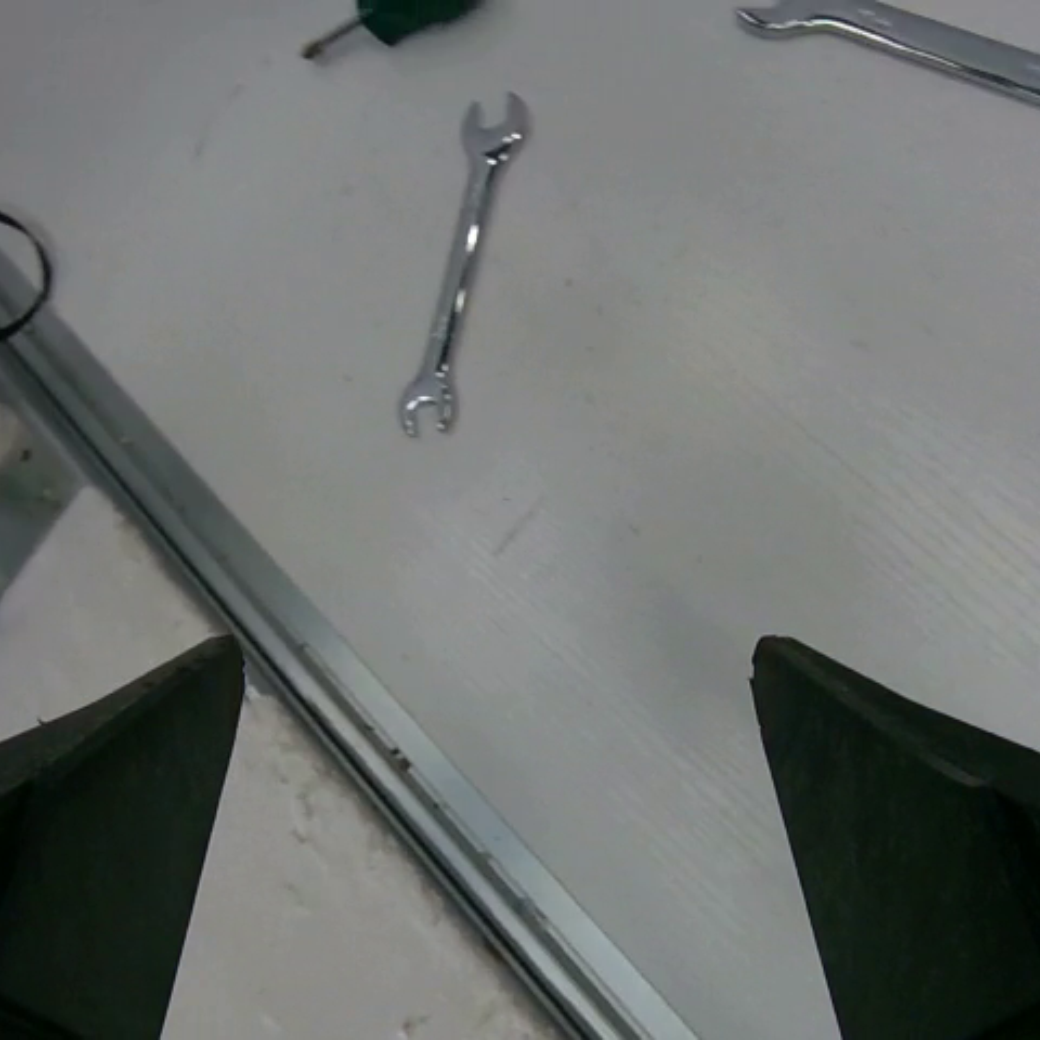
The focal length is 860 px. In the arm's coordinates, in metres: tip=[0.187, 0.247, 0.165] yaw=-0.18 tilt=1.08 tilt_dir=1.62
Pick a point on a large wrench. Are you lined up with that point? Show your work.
Large wrench: pixel (971, 55)
Where the gripper would land if lowered vertically: (687, 672)
Offset right in the picture ≈ 0.112 m
Offset up in the picture ≈ 0.210 m
Picture right, in the arm's axes = (cos(yaw), sin(yaw)) = (cos(-0.18), sin(-0.18)) = (0.984, -0.179)
Picture up, in the arm's axes = (-sin(yaw), cos(yaw)) = (0.179, 0.984)
Move = offset right · picture right + offset up · picture up = 0.112 · (0.984, -0.179) + 0.210 · (0.179, 0.984) = (0.148, 0.187) m
Target = tip + move = (0.187, 0.247) + (0.148, 0.187) = (0.335, 0.434) m
Length of the move = √(0.148² + 0.187²) = 0.238 m
Lined up (within 0.02 m)? 0.238 ≥ 0.02, so no
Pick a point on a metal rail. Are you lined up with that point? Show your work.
Metal rail: pixel (386, 748)
Where the gripper would land if lowered vertically: (687, 672)
Offset right in the picture ≈ -0.123 m
Offset up in the picture ≈ -0.028 m
Picture right, in the arm's axes = (cos(yaw), sin(yaw)) = (cos(-0.18), sin(-0.18)) = (0.984, -0.179)
Picture up, in the arm's axes = (-sin(yaw), cos(yaw)) = (0.179, 0.984)
Move = offset right · picture right + offset up · picture up = -0.123 · (0.984, -0.179) + (-0.028) · (0.179, 0.984) = (-0.126, -0.006) m
Target = tip + move = (0.187, 0.247) + (-0.126, -0.006) = (0.061, 0.241) m
Length of the move = √((-0.126)² + (-0.006)²) = 0.126 m
Lined up (within 0.02 m)? 0.126 ≥ 0.02, so no
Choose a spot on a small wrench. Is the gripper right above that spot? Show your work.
Small wrench: pixel (458, 261)
Where the gripper would land if lowered vertically: (687, 672)
Offset right in the picture ≈ -0.085 m
Offset up in the picture ≈ 0.173 m
Picture right, in the arm's axes = (cos(yaw), sin(yaw)) = (cos(-0.18), sin(-0.18)) = (0.984, -0.179)
Picture up, in the arm's axes = (-sin(yaw), cos(yaw)) = (0.179, 0.984)
Move = offset right · picture right + offset up · picture up = -0.085 · (0.984, -0.179) + 0.173 · (0.179, 0.984) = (-0.053, 0.185) m
Target = tip + move = (0.187, 0.247) + (-0.053, 0.185) = (0.134, 0.432) m
Length of the move = √((-0.053)² + 0.185²) = 0.192 m
Lined up (within 0.02 m)? 0.192 ≥ 0.02, so no
